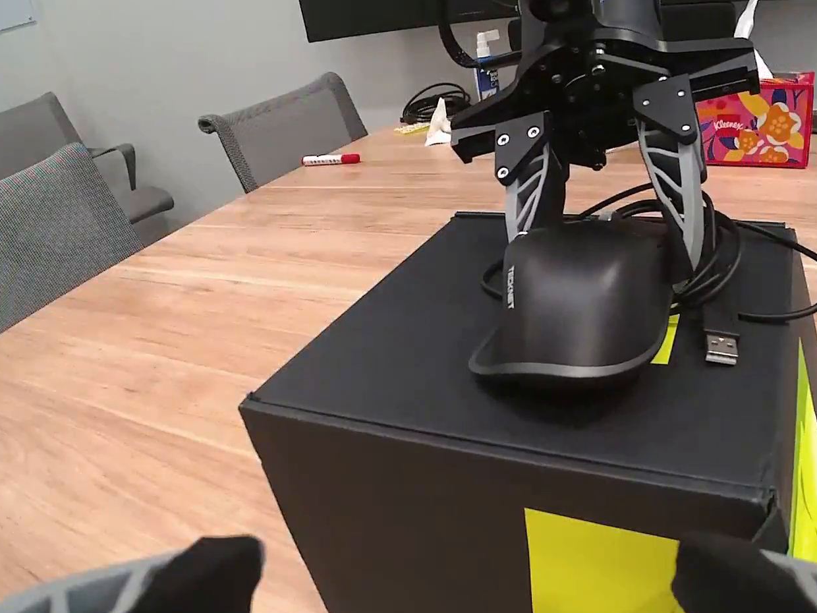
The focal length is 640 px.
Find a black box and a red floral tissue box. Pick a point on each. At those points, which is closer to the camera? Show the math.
Black box: pixel (404, 467), depth ≈ 24.1 cm
Red floral tissue box: pixel (761, 126), depth ≈ 87.4 cm
Comparison: 24.1 < 87.4
Closer to the camera: black box
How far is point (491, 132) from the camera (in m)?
0.309
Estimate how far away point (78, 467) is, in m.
0.508
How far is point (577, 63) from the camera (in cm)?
27.9
